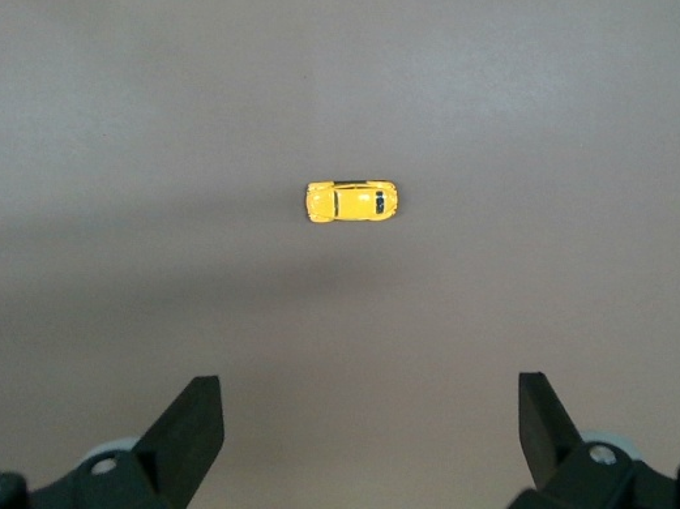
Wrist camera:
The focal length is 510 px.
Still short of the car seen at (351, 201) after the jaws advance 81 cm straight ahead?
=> No.
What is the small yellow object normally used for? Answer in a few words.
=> playing with, as a toy
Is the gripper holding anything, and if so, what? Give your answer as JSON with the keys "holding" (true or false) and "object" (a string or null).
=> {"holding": false, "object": null}
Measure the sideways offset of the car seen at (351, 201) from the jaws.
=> Best guess: 4.4 cm left.
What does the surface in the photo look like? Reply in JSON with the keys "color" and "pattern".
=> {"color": "grey", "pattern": "plain"}
